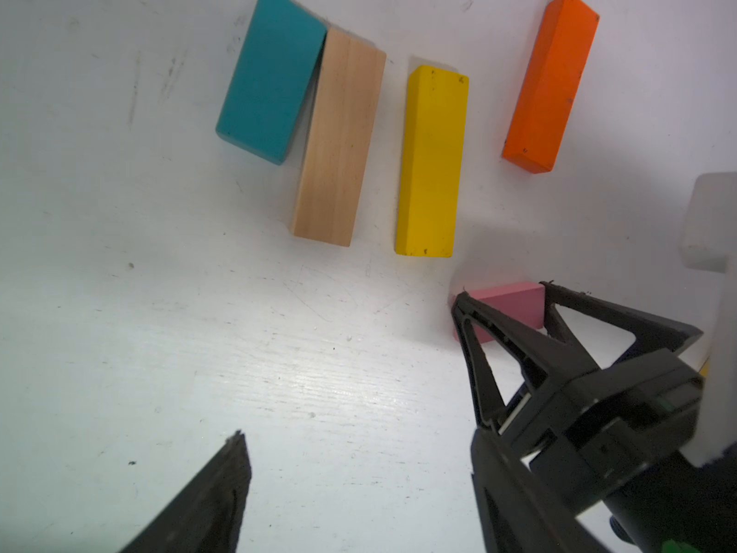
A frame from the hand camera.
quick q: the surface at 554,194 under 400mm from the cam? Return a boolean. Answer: True
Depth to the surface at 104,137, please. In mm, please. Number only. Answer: 126
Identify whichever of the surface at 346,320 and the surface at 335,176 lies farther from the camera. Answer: surface at 346,320
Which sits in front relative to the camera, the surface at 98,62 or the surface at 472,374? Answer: surface at 98,62
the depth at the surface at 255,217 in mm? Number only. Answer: 150
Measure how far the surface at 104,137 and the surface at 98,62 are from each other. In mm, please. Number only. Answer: 27
